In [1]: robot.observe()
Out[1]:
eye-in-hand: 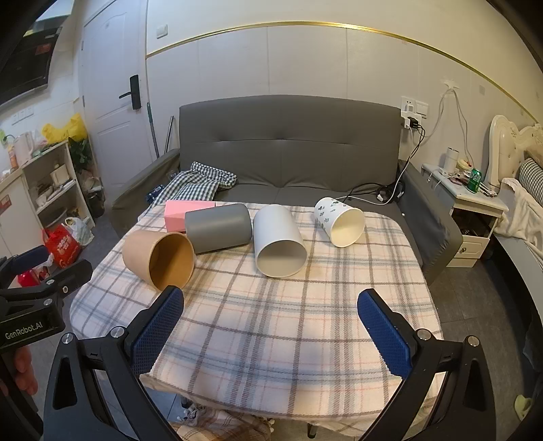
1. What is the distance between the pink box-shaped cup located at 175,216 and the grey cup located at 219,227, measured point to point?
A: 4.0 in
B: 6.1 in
A
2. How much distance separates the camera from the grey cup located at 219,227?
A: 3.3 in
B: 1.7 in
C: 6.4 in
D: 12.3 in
D
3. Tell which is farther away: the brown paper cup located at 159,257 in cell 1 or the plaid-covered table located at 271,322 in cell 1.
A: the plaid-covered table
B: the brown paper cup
B
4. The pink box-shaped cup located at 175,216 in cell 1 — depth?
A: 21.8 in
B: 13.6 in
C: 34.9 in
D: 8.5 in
B
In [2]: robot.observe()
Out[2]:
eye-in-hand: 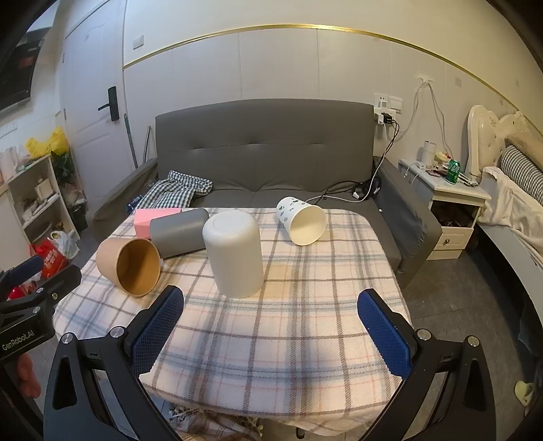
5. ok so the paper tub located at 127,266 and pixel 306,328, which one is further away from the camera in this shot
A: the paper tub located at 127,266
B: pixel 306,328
A
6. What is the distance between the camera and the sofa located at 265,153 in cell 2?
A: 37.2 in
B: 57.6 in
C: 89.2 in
A
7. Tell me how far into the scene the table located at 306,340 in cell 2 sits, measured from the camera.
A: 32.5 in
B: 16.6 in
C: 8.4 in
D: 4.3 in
C
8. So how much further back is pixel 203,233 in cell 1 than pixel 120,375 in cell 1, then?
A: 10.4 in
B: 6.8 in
A
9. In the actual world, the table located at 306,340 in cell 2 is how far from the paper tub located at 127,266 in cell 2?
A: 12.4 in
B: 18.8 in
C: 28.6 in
A
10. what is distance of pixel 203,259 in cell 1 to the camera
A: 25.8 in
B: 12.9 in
B
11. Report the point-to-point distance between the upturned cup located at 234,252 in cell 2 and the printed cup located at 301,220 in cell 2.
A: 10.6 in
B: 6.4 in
B
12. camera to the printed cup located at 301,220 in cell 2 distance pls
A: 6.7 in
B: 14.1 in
B
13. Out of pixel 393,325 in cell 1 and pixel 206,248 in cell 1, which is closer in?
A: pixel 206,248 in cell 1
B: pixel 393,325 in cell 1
B
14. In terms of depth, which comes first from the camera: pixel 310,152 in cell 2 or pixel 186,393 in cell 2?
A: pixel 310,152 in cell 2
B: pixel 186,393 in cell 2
B
